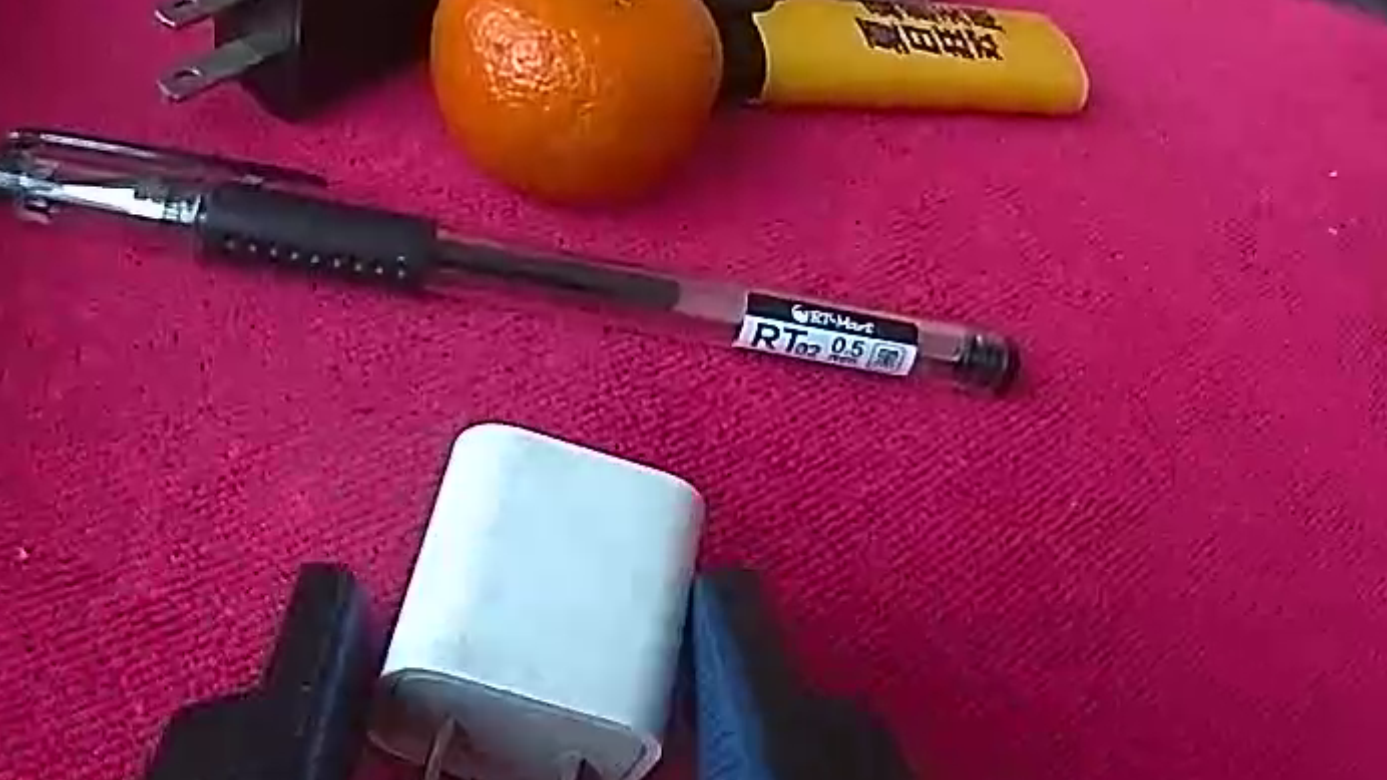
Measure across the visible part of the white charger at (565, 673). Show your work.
Actual size ≈ 2.8 cm
Opposite edges: (396, 618), (672, 708)
Size in pixels = √((672 − 396)² + (708 − 618)²) = 290 px
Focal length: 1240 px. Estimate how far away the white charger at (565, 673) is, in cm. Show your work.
Depth = focal length × actual size / size in pixels = 1240 × 2.8 / 290 = 12.0 cm
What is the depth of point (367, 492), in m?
0.143
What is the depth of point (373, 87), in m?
0.187
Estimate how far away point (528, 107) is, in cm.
16.1
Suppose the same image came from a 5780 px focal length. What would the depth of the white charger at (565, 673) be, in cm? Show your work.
Depth = focal length × actual size / size in pixels = 5780 × 2.8 / 290 = 55.8 cm
